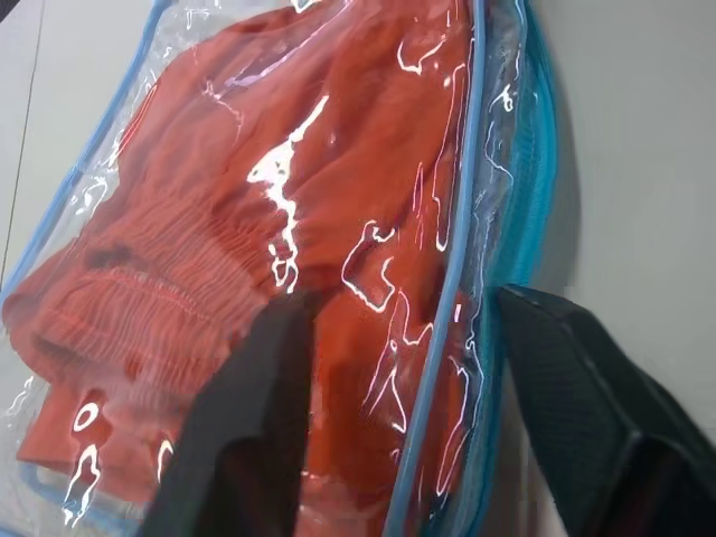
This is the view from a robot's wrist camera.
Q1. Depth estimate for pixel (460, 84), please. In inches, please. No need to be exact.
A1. 5 in

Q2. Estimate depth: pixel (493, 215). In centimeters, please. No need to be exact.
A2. 11 cm

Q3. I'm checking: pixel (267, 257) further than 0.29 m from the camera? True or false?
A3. false

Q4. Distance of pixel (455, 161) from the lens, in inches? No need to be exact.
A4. 4 in

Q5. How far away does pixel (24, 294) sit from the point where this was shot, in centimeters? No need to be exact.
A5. 16 cm

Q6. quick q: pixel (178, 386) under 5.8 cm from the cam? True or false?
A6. false

